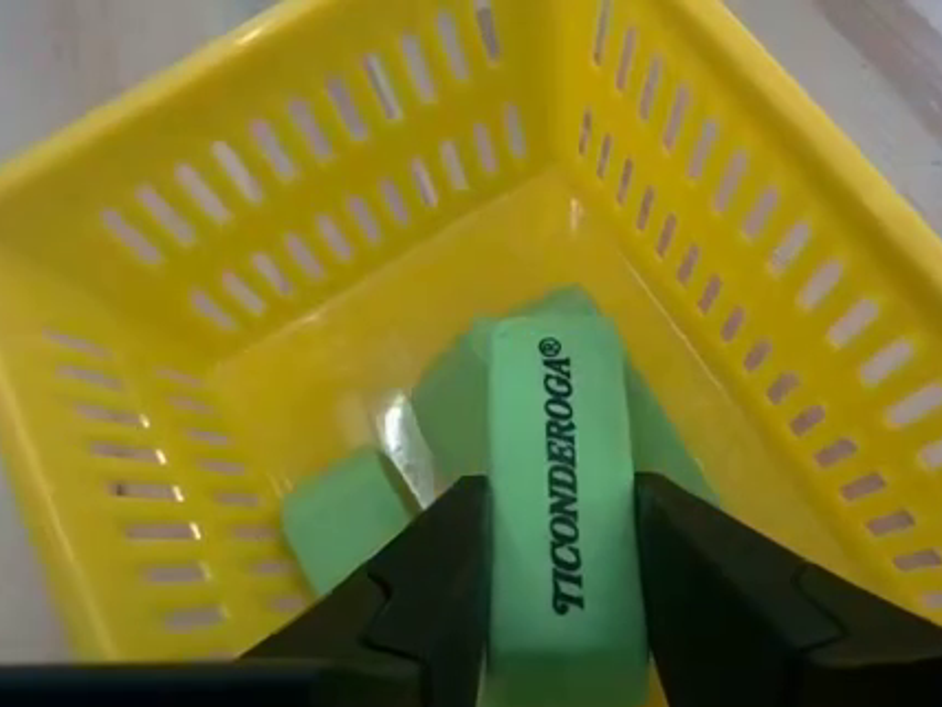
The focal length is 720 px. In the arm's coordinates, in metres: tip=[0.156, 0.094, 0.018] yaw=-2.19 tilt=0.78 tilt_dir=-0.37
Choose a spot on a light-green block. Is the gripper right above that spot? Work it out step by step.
Light-green block: at (560, 540)
Going straight down, the gripper lands at: (572, 513)
Offset right in the image ~ 0.000 m
Offset up in the image ~ -0.006 m
Image right, in the arm's axes = (cos(yaw), sin(yaw)) = (cos(-2.19), sin(-2.19)) = (-0.580, -0.814)
Image up, in the arm's axes = (-sin(yaw), cos(yaw)) = (0.814, -0.580)
Move = offset right * image right + offset up * image up = 0.000 * (-0.580, -0.814) + (-0.006) * (0.814, -0.580) = (-0.005, 0.003) m
Goal = tip + move = (0.156, 0.094) + (-0.005, 0.003) = (0.151, 0.097) m
Length of the move = sqrt((-0.005)**2 + 0.003**2) = 0.006 m
Lined up (within 0.02 m)? 0.006 < 0.02, so yes
